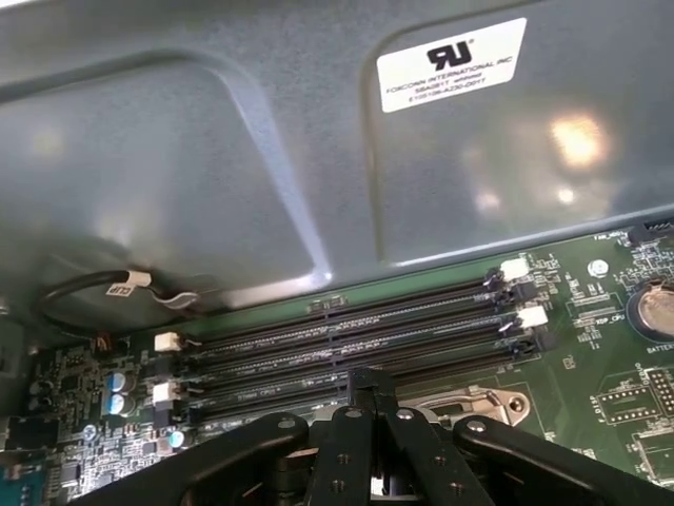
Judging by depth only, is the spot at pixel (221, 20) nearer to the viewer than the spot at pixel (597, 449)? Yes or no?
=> Yes
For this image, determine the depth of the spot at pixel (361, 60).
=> 82 millimeters
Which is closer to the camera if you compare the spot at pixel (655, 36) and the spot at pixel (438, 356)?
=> The spot at pixel (655, 36)
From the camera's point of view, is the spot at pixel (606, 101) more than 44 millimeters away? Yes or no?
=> Yes
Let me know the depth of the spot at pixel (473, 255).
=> 181 millimeters
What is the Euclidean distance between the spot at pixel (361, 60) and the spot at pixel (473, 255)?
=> 119 millimeters
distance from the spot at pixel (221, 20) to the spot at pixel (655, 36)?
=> 91 millimeters
